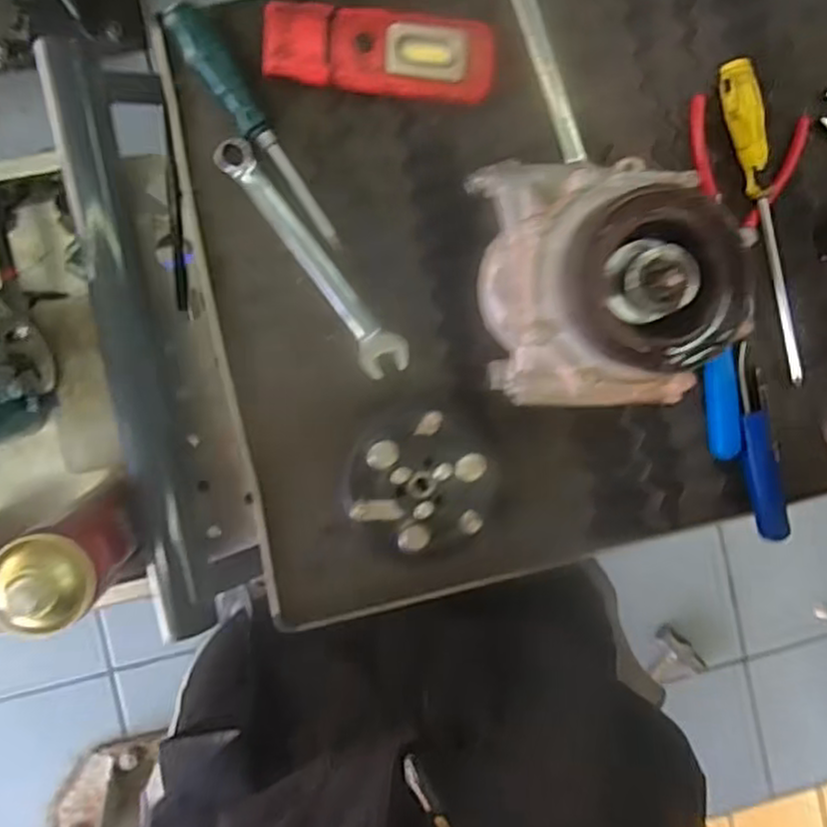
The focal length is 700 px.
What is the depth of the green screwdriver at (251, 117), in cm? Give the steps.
Edges: (174, 5), (337, 249)
Real size parallel to the image plane ≈ 20.6 cm
Size in pixels = √((337 − 174)² + (249 − 5)²) = 293 px
Distance from the camera = focal length × real size ÷ size in pixels = 700 × 20.6 ÷ 293 = 49.2 cm
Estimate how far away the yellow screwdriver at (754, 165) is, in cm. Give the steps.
Edges: (725, 63), (804, 379)
Real size parallel to the image plane ≈ 25.4 cm
Size in pixels = √((804 − 725)² + (379 − 63)²) = 326 px
Distance from the camera = focal length × real size ÷ size in pixels = 700 × 25.4 ÷ 326 = 54.5 cm
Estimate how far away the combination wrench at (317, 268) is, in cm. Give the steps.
Edges: (230, 139), (395, 371)
Real size parallel to the image plane ≈ 20.6 cm
Size in pixels = √((395 − 230)² + (371 − 139)²) = 285 px
Distance from the camera = focal length × real size ÷ size in pixels = 700 × 20.6 ÷ 285 = 50.6 cm
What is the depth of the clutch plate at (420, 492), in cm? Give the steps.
Edges: (344, 482), (497, 482)
Real size parallel to the image plane ≈ 10.9 cm
Size in pixels = 497 − 344 = 153 px
Distance from the camera = focal length × real size ÷ size in pixels = 700 × 10.9 ÷ 153 = 49.9 cm
